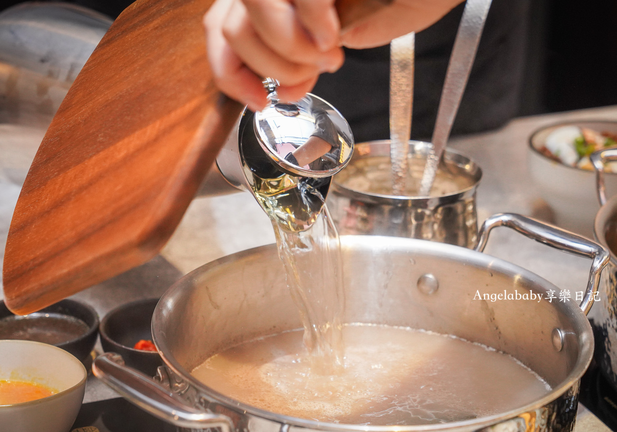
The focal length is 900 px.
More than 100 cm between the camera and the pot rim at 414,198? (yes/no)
No.
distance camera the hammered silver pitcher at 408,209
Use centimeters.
63.0 cm.
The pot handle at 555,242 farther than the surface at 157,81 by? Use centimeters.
12.2 cm.
